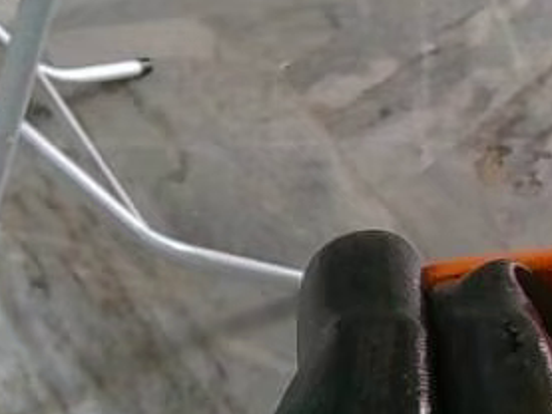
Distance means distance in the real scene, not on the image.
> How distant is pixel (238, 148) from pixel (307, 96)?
0.16 meters
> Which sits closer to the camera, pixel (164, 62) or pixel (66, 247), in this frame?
Pixel (66, 247)
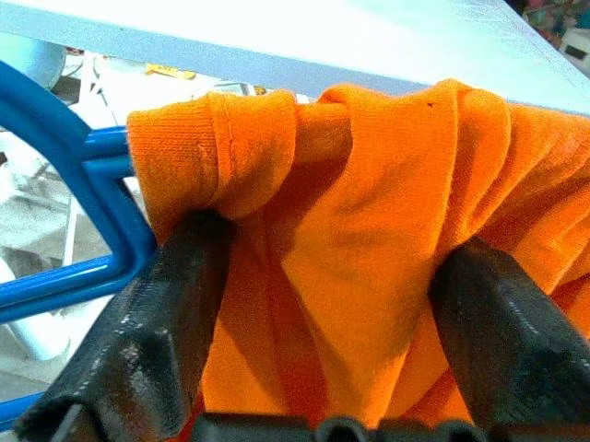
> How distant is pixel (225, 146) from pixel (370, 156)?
0.03 meters
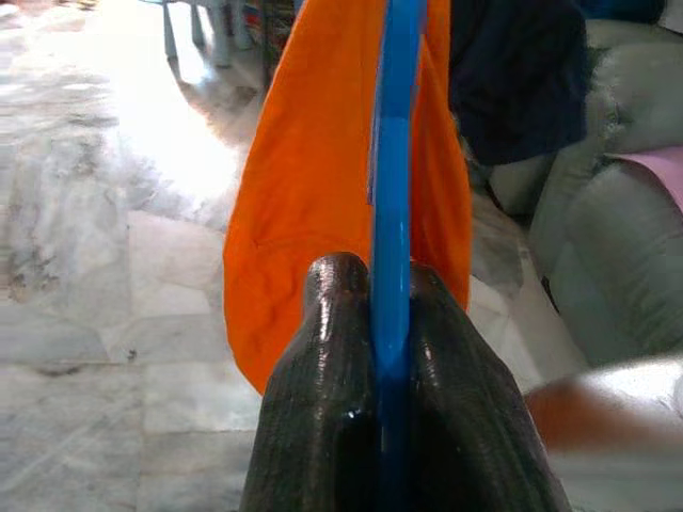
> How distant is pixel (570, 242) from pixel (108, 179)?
1.32 meters
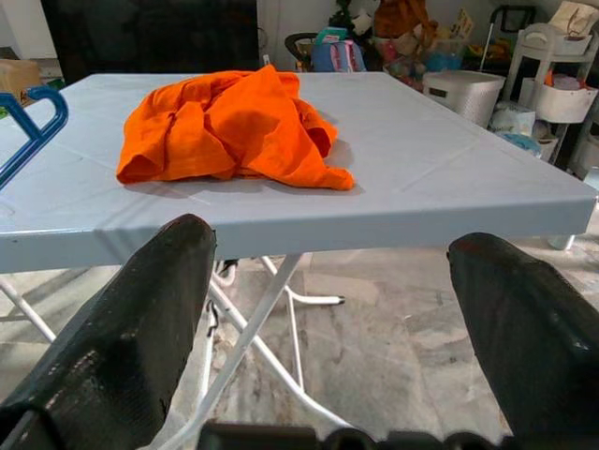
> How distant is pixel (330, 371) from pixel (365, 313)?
0.26 meters
